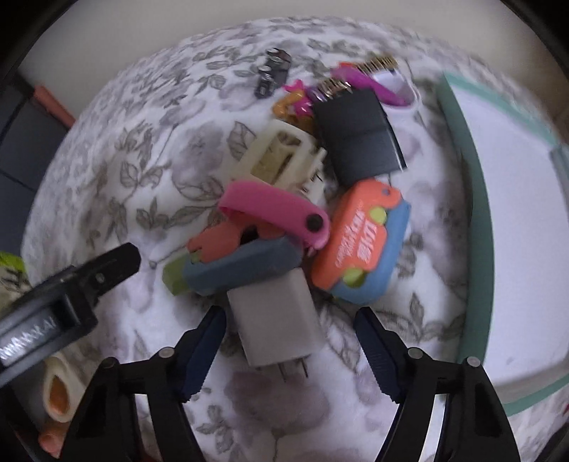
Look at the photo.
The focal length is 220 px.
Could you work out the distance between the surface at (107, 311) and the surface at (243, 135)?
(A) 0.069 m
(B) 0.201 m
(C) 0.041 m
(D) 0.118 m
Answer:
B
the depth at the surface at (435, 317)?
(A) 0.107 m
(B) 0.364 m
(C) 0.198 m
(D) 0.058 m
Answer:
A
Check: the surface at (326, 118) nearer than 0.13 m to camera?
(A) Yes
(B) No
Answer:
A
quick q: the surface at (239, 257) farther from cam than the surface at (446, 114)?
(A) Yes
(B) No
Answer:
B
